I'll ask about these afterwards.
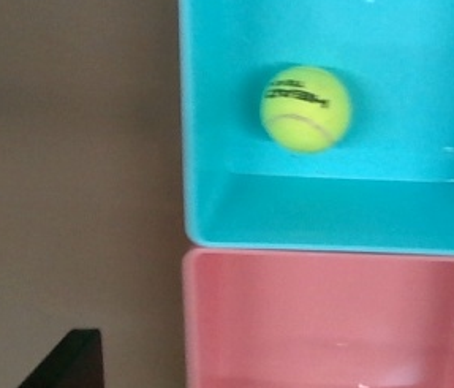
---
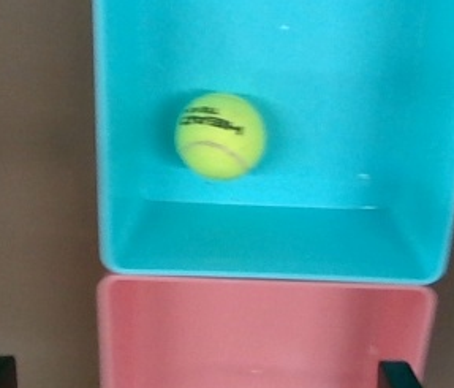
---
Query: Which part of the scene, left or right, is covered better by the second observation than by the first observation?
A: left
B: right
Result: B
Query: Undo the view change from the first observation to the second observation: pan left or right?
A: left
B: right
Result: A
